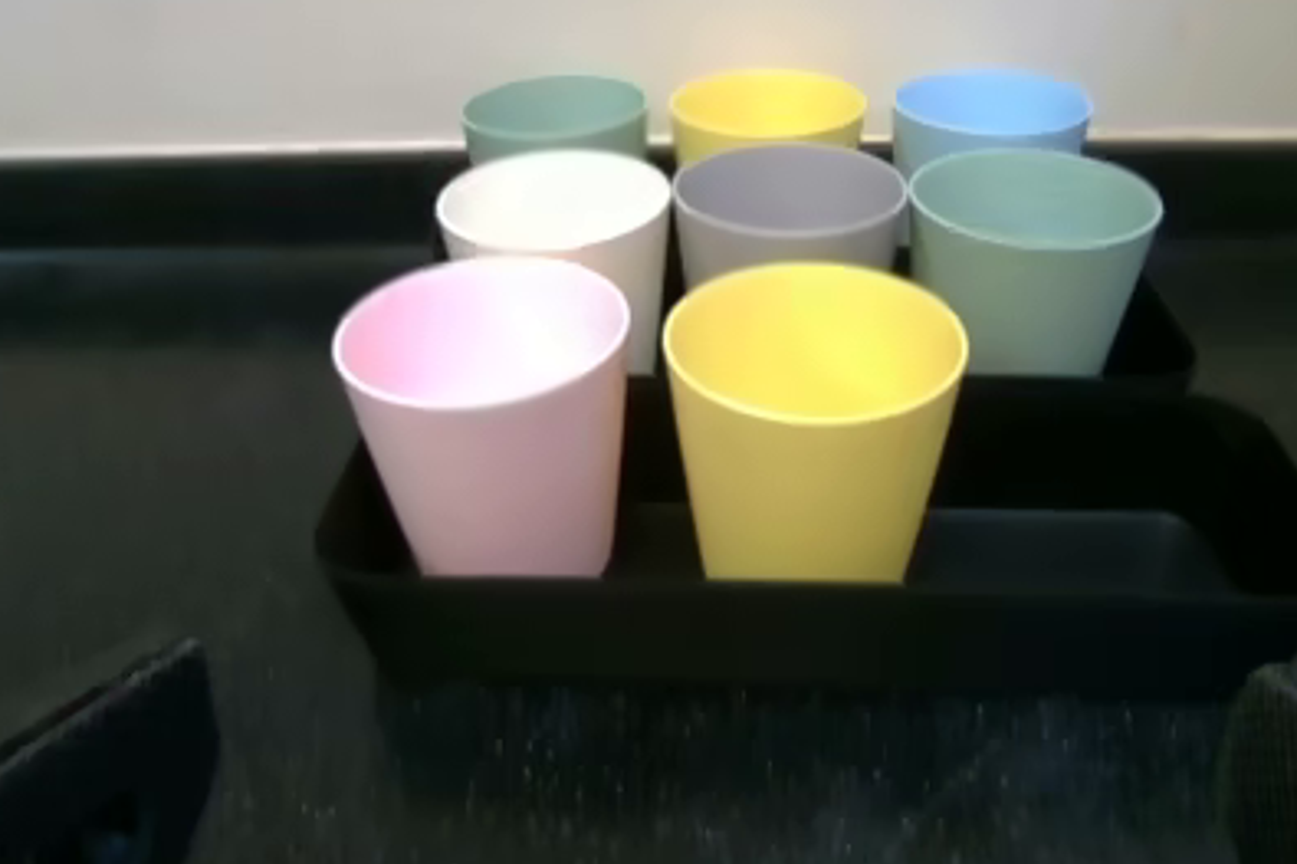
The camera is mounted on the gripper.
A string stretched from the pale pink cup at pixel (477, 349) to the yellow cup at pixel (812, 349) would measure 94 millimeters.
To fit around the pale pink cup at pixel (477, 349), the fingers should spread 66 millimeters.
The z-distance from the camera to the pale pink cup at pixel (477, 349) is 299 millimeters.
